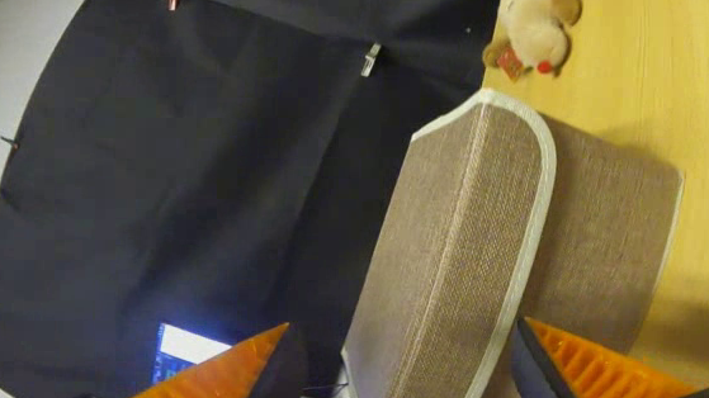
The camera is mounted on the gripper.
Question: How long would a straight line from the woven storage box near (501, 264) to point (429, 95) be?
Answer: 1007mm

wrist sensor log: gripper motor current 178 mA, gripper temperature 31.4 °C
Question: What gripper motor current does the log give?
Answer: 178 mA

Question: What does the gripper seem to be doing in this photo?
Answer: Reaching for or gripping the fabric box

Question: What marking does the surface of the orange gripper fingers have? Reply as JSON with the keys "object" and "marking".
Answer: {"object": "gripper fingers", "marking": "ridges"}

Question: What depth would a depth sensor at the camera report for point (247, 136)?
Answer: 1165mm

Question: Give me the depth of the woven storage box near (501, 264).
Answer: 206mm

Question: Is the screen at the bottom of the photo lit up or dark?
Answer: Lit up

